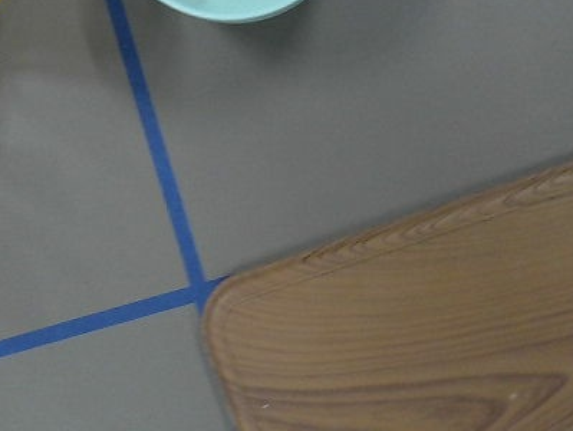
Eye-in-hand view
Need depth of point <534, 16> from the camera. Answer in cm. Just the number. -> 38.7
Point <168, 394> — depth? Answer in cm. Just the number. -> 39.7
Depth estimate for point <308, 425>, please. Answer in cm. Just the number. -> 37.8
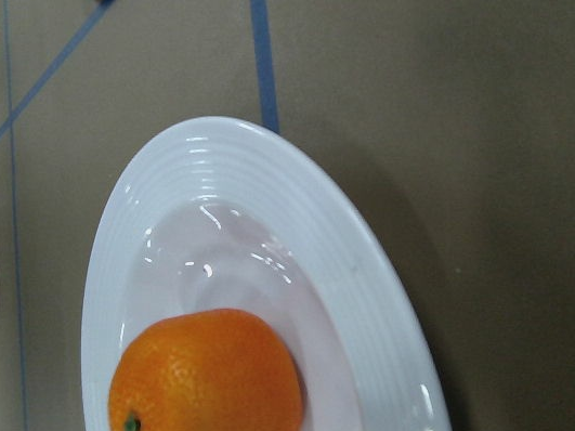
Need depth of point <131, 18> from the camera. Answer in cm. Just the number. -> 30.9
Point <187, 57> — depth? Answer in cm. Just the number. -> 26.0
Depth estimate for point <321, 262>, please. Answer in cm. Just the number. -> 14.2
